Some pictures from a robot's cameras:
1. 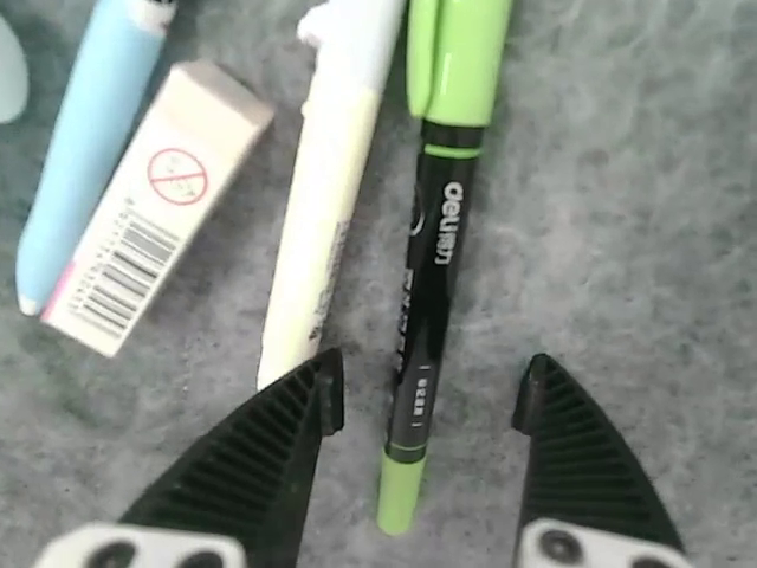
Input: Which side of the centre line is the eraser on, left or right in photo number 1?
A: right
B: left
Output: B
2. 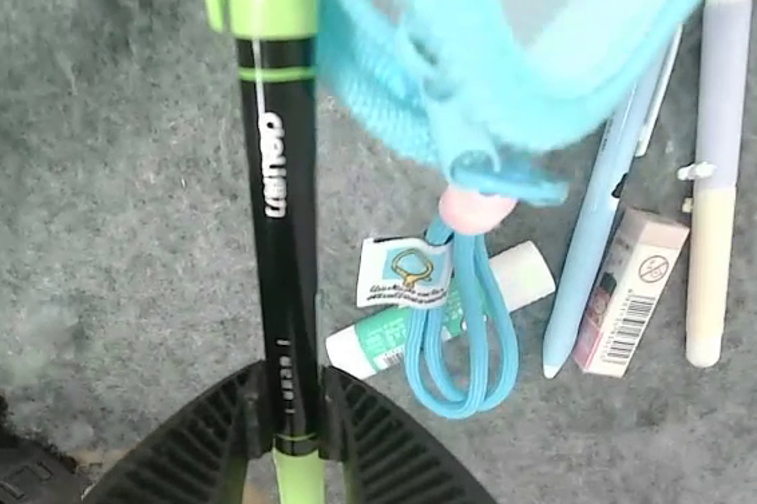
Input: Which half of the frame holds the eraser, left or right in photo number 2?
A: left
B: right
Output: B
